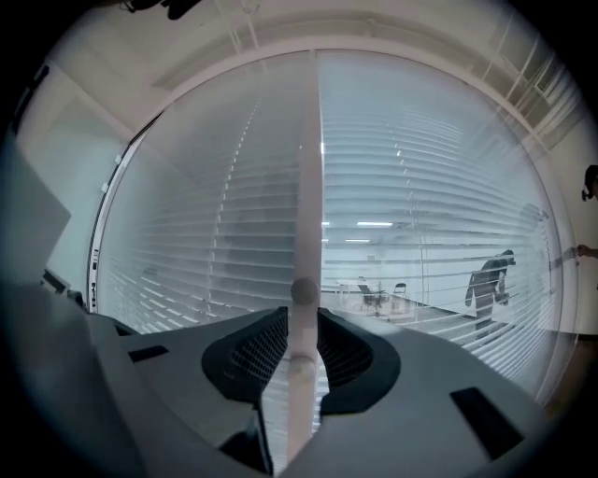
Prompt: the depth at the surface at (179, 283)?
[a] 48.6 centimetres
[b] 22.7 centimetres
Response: [b]

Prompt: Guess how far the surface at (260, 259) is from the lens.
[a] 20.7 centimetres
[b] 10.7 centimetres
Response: [a]

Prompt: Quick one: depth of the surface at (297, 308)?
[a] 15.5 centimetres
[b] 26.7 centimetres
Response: [a]

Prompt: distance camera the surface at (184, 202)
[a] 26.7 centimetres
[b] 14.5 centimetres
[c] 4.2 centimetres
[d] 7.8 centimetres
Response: [a]

